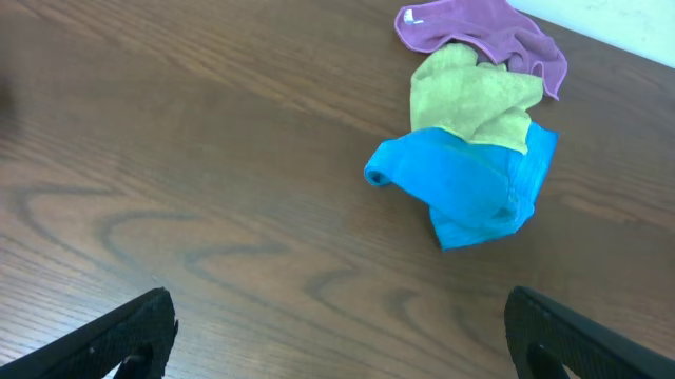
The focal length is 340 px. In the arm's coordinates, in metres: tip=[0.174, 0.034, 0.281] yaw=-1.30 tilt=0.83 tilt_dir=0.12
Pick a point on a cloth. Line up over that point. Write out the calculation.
Cloth: at (477, 182)
Where the gripper would land: (291, 324)
Error right in the picture ≈ 0.215 m
Error up in the picture ≈ 0.161 m
Picture right, in the arm's axes = (cos(yaw), sin(yaw)) = (cos(-1.30), sin(-1.30)) = (0.267, -0.964)
Picture up, in the arm's axes = (-sin(yaw), cos(yaw)) = (0.964, 0.267)
Move = error right × picture right + error up × picture up = 0.215 × (0.267, -0.964) + 0.161 × (0.964, 0.267) = (0.213, -0.164) m
Target = tip + move = (0.174, 0.034) + (0.213, -0.164) = (0.387, -0.130) m
Distance to move = √(0.213² + (-0.164)²) = 0.269 m
Lined up already (within 0.02 m)? 0.269 ≥ 0.02, so no
